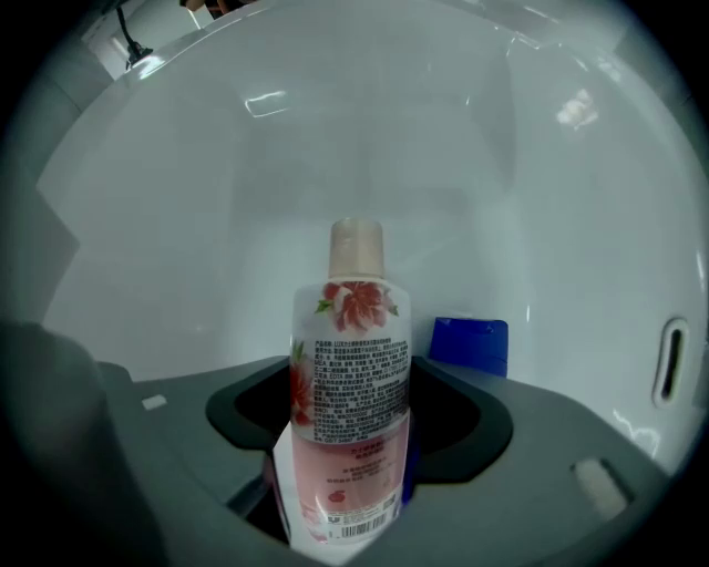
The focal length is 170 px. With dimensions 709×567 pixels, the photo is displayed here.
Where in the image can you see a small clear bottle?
(349, 378)

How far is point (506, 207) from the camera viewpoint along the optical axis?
11.4 cm

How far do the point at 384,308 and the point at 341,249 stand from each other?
0.03 m

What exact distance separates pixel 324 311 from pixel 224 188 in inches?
8.12

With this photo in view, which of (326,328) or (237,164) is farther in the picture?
(237,164)

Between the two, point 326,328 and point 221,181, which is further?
point 221,181

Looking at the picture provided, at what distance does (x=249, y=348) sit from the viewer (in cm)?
14.1

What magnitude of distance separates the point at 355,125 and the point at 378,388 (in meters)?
0.21

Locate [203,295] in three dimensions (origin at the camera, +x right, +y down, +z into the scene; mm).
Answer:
(-178, 20, 154)

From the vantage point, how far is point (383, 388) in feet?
0.21

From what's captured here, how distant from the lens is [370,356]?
6.1 cm

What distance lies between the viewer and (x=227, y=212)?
151mm

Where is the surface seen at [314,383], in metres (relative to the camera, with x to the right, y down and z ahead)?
(-0.017, 0.043, 0.060)

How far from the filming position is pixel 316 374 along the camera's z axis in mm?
60

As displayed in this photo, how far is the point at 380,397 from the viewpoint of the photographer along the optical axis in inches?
2.44

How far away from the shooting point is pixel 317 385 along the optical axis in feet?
0.20
